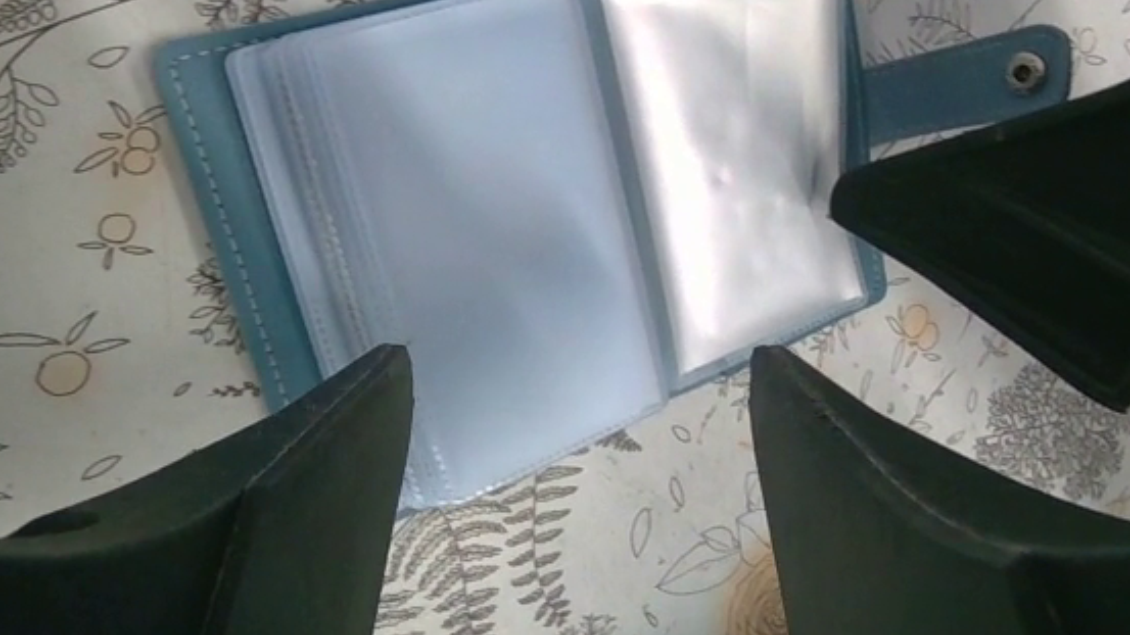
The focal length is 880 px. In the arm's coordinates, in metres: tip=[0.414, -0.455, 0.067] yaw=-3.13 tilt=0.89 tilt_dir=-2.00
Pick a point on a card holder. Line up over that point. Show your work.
Card holder: pixel (397, 162)
Where the gripper would land: (505, 319)
Gap right in the image: about -0.022 m
Gap up in the image: about 0.032 m
Image right, in the arm's axes = (cos(yaw), sin(yaw)) = (cos(-3.13), sin(-3.13)) = (-1.000, -0.012)
Image up, in the arm's axes = (-sin(yaw), cos(yaw)) = (0.012, -1.000)
Move = gap right * image right + gap up * image up = -0.022 * (-1.000, -0.012) + 0.032 * (0.012, -1.000) = (0.022, -0.032) m
New position = tip + move = (0.414, -0.455) + (0.022, -0.032) = (0.436, -0.487) m
Length of the move = sqrt(0.022^2 + (-0.032)^2) = 0.039 m
Lined up before the move (within 0.02 m)? 0.039 >= 0.02, so no
